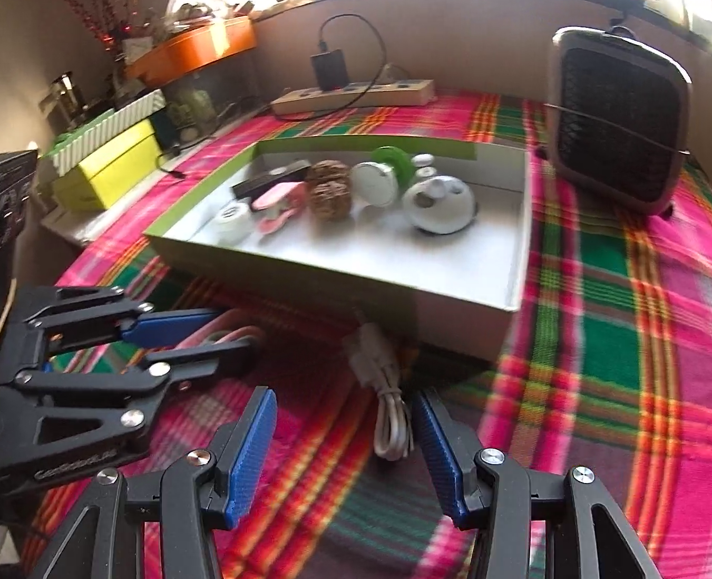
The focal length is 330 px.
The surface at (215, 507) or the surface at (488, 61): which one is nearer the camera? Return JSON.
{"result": "surface at (215, 507)"}
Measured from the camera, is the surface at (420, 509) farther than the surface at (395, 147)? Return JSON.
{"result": false}
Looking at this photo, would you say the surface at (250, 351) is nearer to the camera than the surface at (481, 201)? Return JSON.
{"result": true}
